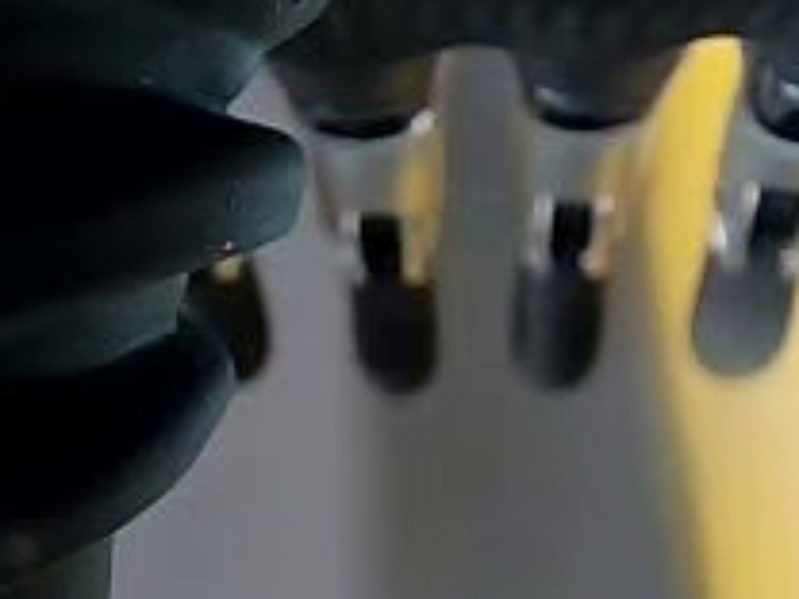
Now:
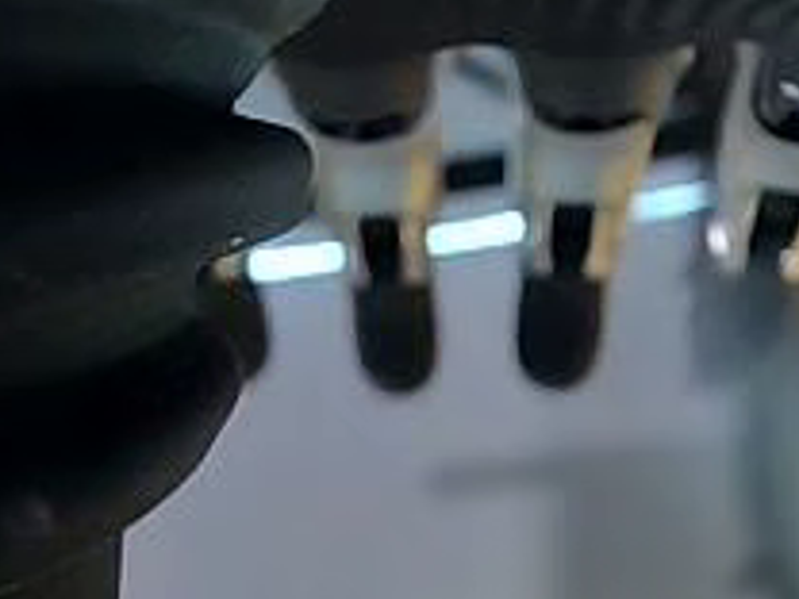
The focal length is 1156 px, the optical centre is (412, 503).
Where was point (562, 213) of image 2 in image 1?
on the gripper
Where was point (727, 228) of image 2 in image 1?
on the gripper
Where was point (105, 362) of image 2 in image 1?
on the gripper
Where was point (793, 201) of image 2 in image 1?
on the gripper
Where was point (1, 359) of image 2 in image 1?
on the gripper
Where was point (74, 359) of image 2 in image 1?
on the gripper
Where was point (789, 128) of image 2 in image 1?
on the gripper
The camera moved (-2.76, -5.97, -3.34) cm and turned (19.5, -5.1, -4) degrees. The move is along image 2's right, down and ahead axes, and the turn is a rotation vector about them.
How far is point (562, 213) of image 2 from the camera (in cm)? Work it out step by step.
Same point in image 1: it moves with the camera, so can't triangulate
Depth by eye ≈ 17.2 cm
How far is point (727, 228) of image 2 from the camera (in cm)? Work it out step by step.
Same point in image 1: it moves with the camera, so can't triangulate
Depth by eye ≈ 17.0 cm
